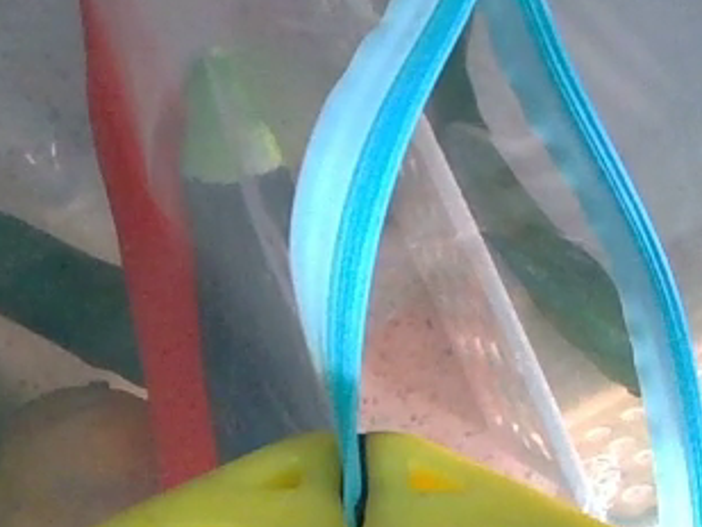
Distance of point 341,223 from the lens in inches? roughly 3.9 in
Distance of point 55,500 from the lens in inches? roughly 10.4 in
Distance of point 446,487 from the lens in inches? roughly 3.2 in
